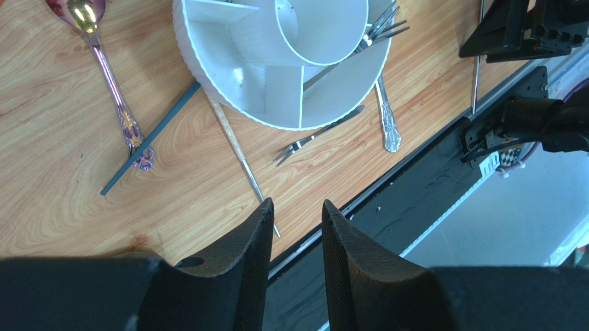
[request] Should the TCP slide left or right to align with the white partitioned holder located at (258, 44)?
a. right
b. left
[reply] b.
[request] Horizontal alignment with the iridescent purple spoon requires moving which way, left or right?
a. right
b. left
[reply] b.
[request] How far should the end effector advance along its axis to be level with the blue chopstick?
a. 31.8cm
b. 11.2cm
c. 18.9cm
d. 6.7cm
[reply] b.
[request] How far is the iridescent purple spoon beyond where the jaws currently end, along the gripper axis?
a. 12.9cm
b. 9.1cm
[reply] a.
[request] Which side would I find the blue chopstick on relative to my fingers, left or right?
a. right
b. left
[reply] b.
